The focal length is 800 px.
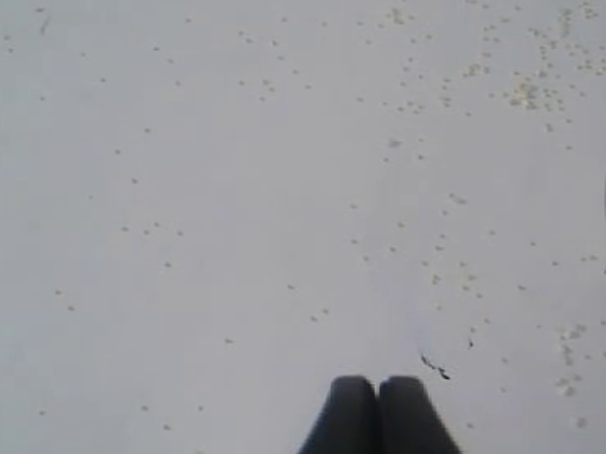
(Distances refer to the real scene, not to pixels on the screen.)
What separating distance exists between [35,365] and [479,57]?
22.9 cm

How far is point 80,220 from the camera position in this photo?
36.1 cm

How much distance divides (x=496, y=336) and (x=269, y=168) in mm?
121

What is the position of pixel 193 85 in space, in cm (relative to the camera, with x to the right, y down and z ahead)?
(-5.0, -6.6, 37.6)

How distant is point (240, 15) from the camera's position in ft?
1.265

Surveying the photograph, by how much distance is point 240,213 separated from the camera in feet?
1.138

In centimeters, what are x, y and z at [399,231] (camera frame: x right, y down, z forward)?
(4.0, 0.2, 33.0)

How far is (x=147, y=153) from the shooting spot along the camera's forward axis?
367mm

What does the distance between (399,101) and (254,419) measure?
0.149m

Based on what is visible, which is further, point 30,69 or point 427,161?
point 30,69

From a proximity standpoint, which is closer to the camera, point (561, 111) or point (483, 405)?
point (483, 405)

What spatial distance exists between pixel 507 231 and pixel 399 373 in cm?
7.2

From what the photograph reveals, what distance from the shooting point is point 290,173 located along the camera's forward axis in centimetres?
34.9

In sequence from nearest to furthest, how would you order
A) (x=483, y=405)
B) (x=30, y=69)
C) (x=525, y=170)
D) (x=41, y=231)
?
(x=483, y=405) < (x=525, y=170) < (x=41, y=231) < (x=30, y=69)

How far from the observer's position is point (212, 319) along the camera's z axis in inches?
13.06

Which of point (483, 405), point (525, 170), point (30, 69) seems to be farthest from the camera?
point (30, 69)

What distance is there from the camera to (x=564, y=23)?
1.143 ft

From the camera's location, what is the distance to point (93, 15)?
402 mm

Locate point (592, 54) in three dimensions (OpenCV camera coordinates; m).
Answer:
(0.125, -0.075, 0.341)

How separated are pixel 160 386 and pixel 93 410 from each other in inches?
1.09

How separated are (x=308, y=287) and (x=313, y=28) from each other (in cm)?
12.6

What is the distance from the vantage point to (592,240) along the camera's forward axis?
313 mm

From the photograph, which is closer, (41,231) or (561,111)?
(561,111)
